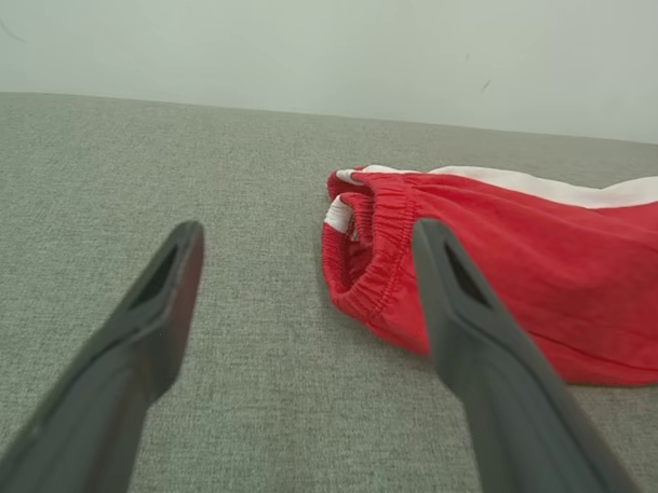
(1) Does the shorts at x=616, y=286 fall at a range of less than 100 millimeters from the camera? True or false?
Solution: false
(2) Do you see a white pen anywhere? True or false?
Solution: false
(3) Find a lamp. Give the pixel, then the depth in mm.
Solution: I don't see a lamp.
